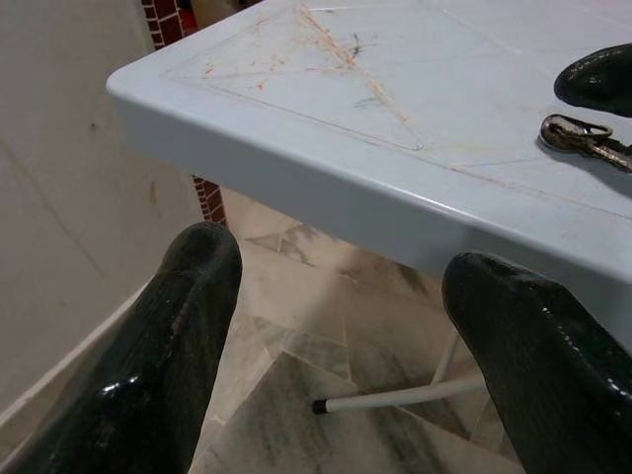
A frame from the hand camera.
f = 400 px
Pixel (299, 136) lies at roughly 20.2cm from the camera.
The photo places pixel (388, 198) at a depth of 17.5cm.
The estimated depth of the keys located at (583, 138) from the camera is 19.2cm.
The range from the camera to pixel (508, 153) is 19.3cm.
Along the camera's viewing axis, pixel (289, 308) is 95.7cm out.
